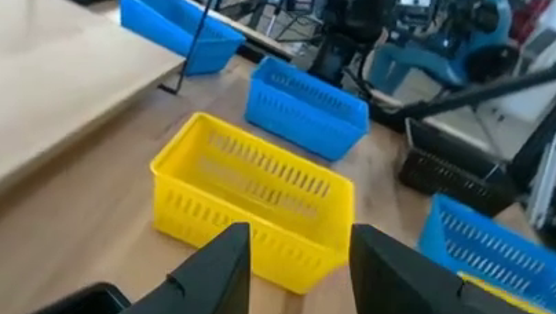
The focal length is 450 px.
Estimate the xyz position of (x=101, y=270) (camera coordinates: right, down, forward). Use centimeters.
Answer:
(-11.2, 7.2, 27.7)

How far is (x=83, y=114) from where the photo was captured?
0.34 meters

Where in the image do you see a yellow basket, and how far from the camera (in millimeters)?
[252, 199], 409 millimeters

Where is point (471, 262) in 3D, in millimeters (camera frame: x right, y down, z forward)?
(203, 111, 469)

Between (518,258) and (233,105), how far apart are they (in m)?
0.36

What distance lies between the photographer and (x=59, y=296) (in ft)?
0.82

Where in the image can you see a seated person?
(482, 6)

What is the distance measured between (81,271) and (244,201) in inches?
6.44

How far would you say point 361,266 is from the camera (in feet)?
0.31

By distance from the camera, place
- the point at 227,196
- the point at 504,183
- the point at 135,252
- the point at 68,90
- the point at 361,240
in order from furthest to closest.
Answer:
the point at 504,183 > the point at 227,196 > the point at 68,90 > the point at 135,252 > the point at 361,240

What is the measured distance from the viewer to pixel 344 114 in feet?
2.01

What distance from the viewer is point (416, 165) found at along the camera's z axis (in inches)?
22.95

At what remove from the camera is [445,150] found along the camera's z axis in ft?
2.27

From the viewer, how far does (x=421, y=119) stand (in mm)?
795

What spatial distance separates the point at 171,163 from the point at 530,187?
639 millimetres

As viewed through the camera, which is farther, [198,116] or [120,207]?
[198,116]

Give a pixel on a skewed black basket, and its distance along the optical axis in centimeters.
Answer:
(72, 309), 19.5 centimeters

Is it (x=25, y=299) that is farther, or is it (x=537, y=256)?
(x=537, y=256)

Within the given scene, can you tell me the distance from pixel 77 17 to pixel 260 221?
339 millimetres

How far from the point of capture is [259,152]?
1.287 feet
